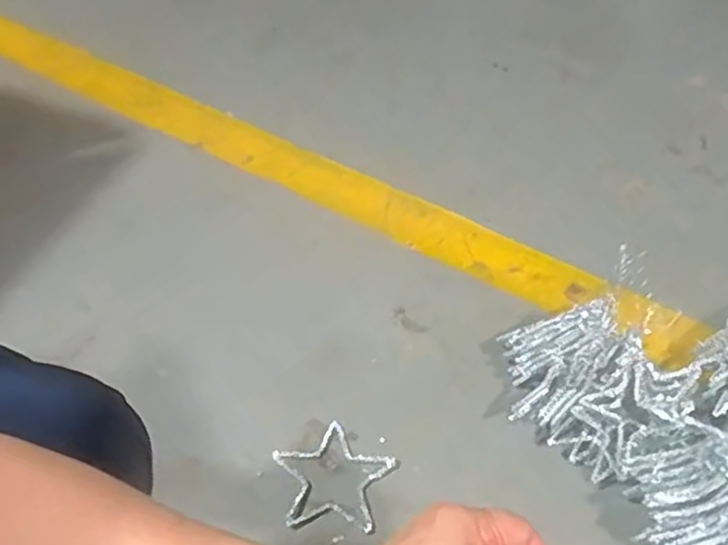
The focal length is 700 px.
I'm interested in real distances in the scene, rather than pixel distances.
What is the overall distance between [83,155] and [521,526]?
94.3 cm

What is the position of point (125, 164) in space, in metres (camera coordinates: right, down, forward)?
(-0.363, -0.165, 1.062)

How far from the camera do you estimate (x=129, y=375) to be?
79.6 cm

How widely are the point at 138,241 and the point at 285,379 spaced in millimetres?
296

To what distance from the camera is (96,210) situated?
992mm

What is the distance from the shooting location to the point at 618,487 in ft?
2.380

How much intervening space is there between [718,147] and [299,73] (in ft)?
3.920

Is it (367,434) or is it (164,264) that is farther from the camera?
(164,264)

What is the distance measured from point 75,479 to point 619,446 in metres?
0.582

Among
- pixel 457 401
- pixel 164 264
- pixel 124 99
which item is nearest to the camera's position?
pixel 457 401

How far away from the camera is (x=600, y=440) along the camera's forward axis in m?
0.728

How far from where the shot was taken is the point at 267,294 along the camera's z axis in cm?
90.2

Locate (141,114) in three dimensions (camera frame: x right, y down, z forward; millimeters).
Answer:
(-394, -280, 1239)

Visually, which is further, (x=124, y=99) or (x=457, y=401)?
(x=124, y=99)

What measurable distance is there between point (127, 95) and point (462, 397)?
87.0 centimetres

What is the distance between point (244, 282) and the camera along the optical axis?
0.914 metres

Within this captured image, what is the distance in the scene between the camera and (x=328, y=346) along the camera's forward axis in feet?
2.799

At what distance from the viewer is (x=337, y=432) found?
0.764 metres

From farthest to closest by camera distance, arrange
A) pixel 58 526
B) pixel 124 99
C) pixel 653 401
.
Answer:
pixel 124 99 > pixel 653 401 > pixel 58 526

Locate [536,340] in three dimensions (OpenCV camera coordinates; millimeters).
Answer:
(186, 74, 753)

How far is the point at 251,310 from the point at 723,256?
2.117ft

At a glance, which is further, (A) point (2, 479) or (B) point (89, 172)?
(B) point (89, 172)

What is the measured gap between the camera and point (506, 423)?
774mm
